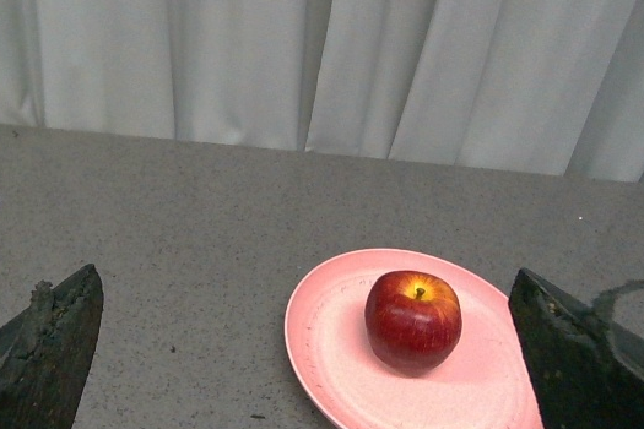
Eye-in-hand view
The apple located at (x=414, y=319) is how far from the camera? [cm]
38 centimetres or so.
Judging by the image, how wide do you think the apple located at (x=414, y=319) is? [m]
My estimate is 0.07 metres.
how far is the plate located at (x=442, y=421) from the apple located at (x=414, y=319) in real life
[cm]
I get 8 centimetres.
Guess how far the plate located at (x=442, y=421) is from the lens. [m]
That's 0.38 metres.
